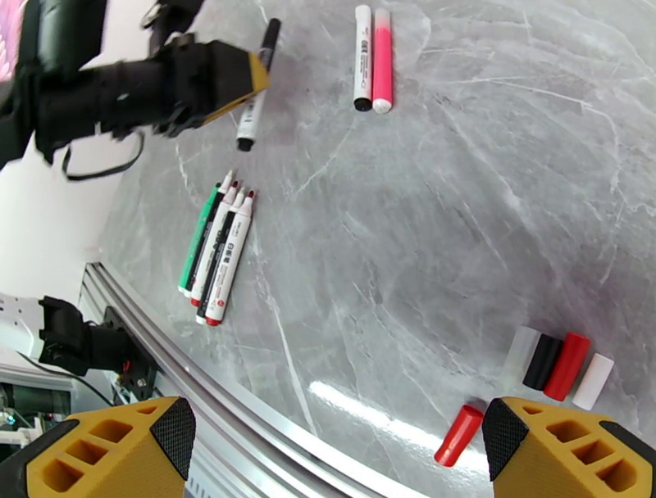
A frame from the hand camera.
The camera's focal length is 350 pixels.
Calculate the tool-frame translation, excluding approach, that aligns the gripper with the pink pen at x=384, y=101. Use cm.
The alignment correction needed for the pink pen at x=384, y=101 in the gripper frame is 3.5 cm to the right and 7.3 cm up.
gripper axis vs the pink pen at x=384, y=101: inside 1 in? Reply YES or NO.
NO
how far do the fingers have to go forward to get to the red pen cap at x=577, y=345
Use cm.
5.1 cm forward.
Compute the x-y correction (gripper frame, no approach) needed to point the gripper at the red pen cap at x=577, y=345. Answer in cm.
Move 13.0 cm to the right and 3.0 cm down.
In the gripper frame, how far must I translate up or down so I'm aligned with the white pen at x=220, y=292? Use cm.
The TCP, moving up or down in the gripper's own frame to center on the white pen at x=220, y=292, needs to go 8.9 cm down.
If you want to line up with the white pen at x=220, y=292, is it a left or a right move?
Looks like left.
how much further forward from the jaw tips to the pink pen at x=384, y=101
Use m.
Still 0.224 m.
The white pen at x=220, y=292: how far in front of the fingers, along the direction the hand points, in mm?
Looks like 194 mm.
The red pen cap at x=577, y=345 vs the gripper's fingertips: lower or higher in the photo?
In the photo, the red pen cap at x=577, y=345 appears higher than the gripper's fingertips.
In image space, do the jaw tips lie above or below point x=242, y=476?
In the picture, the jaw tips are above point x=242, y=476.
